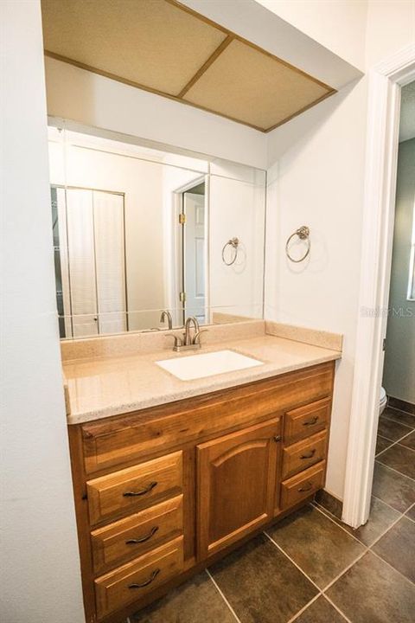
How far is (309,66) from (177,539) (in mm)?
1985

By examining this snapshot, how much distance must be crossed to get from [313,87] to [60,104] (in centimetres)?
118

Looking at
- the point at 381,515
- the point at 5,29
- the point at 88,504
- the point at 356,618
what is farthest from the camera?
the point at 381,515

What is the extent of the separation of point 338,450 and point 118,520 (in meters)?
1.16

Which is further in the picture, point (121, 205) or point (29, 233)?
point (121, 205)

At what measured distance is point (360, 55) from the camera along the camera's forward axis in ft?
3.92

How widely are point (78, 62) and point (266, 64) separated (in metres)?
0.80

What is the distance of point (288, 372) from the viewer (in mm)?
1261

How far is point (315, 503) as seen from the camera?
5.15 feet

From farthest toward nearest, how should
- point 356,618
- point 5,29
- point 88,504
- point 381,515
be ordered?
point 381,515 → point 356,618 → point 88,504 → point 5,29

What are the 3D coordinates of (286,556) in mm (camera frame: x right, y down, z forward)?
(363, 1125, 1259)

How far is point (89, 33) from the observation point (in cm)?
102

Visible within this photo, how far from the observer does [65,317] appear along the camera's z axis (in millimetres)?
1310

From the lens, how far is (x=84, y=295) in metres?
1.35

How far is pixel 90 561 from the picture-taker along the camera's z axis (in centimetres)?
88

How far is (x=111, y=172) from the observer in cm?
137

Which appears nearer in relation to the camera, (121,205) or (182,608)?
(182,608)

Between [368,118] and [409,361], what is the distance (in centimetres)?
211

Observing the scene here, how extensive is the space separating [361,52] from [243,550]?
231 cm

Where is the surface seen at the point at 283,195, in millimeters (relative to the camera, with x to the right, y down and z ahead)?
(472, -719, 1709)

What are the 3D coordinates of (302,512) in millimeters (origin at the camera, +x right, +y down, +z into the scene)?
(519, 1103, 1504)

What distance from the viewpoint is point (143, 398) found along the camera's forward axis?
89 centimetres

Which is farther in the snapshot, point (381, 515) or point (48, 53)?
point (381, 515)
